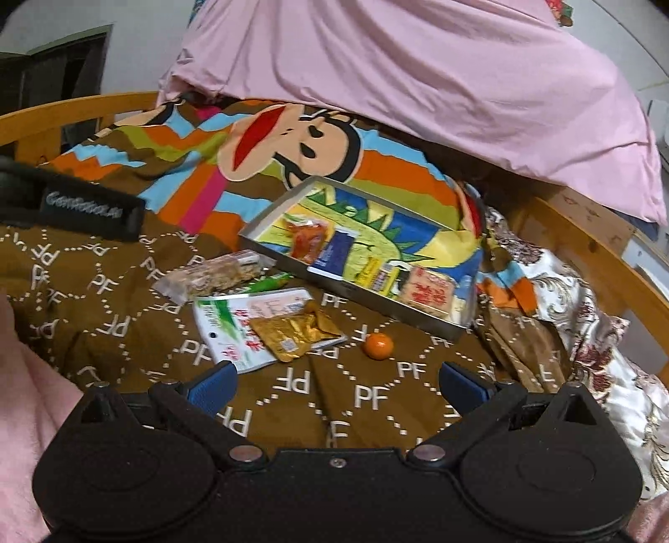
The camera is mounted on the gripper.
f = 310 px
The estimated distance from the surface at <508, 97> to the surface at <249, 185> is 0.65 metres.
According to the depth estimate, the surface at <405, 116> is 0.69 metres from the camera.
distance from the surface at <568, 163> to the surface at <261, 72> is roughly 0.89 metres
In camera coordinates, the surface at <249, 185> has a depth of 0.55 metres.
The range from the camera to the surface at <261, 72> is 0.75 metres.
